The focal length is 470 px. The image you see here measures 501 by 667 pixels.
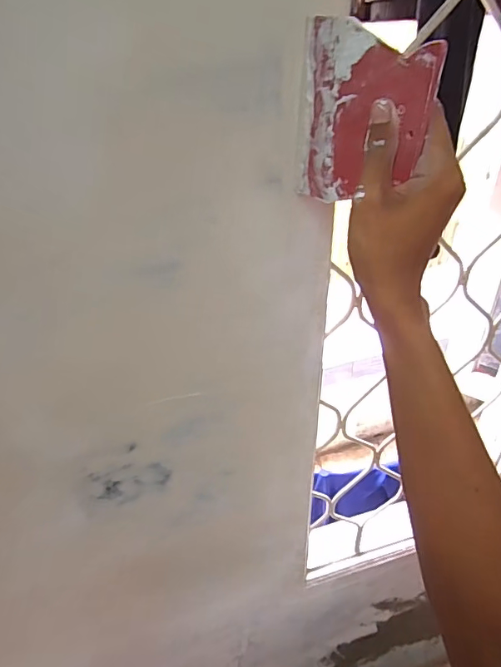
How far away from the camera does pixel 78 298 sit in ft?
1.348

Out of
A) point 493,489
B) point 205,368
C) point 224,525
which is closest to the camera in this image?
point 493,489

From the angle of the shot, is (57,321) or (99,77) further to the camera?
(57,321)

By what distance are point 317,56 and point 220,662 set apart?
3.387 ft

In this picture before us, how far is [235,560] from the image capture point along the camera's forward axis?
73.9 centimetres

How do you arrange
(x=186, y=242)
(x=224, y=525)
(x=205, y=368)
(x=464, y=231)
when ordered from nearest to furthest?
(x=186, y=242) → (x=205, y=368) → (x=224, y=525) → (x=464, y=231)

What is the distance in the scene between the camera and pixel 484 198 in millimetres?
1003

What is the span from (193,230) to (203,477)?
32.7 centimetres

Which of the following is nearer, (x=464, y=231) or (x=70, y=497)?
(x=70, y=497)

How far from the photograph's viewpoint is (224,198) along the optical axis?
39.3 centimetres

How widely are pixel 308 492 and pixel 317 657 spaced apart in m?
0.658

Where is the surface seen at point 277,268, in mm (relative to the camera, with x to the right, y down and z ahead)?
(25, -60, 430)

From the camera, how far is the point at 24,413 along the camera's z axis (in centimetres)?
45.6

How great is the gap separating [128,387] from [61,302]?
0.116m

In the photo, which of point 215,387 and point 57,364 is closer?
point 57,364

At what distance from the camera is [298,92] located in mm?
360

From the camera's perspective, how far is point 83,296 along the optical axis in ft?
1.347

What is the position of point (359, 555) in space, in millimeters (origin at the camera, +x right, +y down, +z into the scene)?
(209, 424, 894)

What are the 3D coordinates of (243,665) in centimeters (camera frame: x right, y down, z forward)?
(-1.5, 68.9, 97.3)

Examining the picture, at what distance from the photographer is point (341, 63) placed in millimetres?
327

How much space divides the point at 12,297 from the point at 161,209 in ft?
0.478

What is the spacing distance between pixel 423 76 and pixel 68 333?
13.51 inches

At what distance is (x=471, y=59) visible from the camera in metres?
0.837
